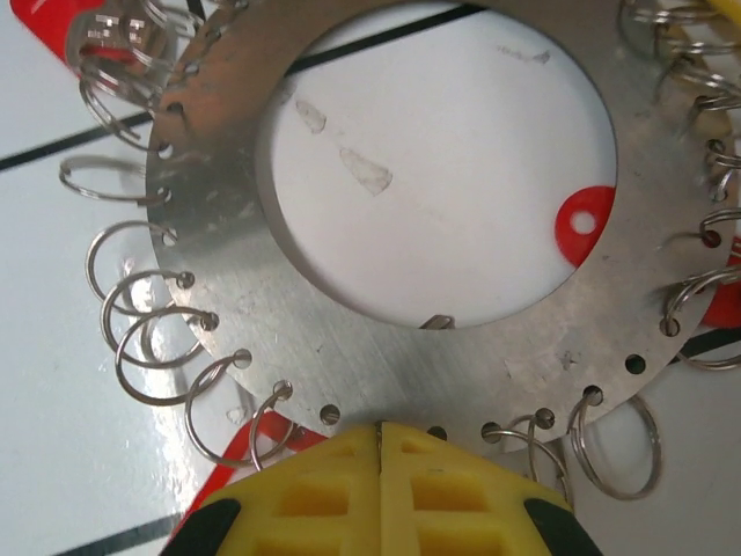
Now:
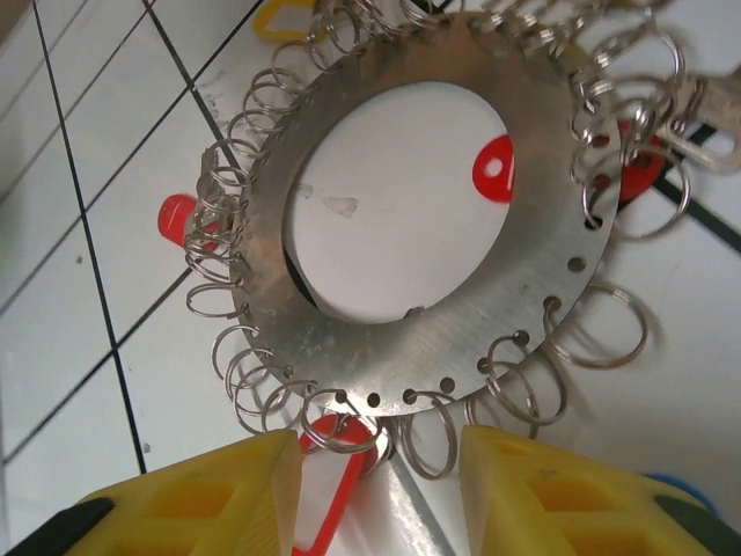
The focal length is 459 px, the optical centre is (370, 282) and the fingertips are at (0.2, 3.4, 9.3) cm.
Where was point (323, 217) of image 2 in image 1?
[333, 173]
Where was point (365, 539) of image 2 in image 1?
out of view
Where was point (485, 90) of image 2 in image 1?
[611, 99]
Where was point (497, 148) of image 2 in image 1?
[596, 201]
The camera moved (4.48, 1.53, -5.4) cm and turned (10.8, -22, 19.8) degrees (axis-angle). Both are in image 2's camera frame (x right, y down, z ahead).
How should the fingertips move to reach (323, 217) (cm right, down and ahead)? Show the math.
Same point in image 1: (333, 173)
Lens distortion: small
Corrected for the turn = (333, 173) rotated by (-10.8, 22, -19.8) degrees = (488, 247)
Parallax in x = 488 − 323 = 165 px
Pixels from centre = 488 − 370 = 118 px
Depth = (focal length × move right − pixels from centre × move ahead) / parallax = (459 × 4.48 − 118 × (-5.4)) / 165 = (2056.32 − (-637.2)) / 165 = 2693.52 / 165 = 16.3 cm
Right of the camera = (x − centre x) × depth / focal length = (323 − 370) × 16.3 / 459 = -1.7 cm
Down from the camera = (y − centre y) × depth / focal length = (217 − 282) × 16.3 / 459 = -2.3 cm
Offset = (right, down, depth) − fingertips = (-1.7, -2.3, 16.3) − (0.2, 3.4, 9.3) = (-1.9, -5.7, 7.0) cm
Between the fingers? no
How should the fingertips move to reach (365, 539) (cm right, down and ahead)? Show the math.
Same point in image 1: out of view, so can't triangulate
Depth by eye ≈ 12.8 cm
Right of the camera = (x − centre x) × depth / focal length = (365 − 370) × 12.8 / 459 = -0.1 cm
Down from the camera = (y − centre y) × depth / focal length = (539 − 282) × 12.8 / 459 = 7.2 cm
Offset = (right, down, depth) − fingertips = (-0.1, 7.2, 12.8) − (0.2, 3.4, 9.3) = (-0.3, 3.8, 3.5) cm
Between the fingers? no
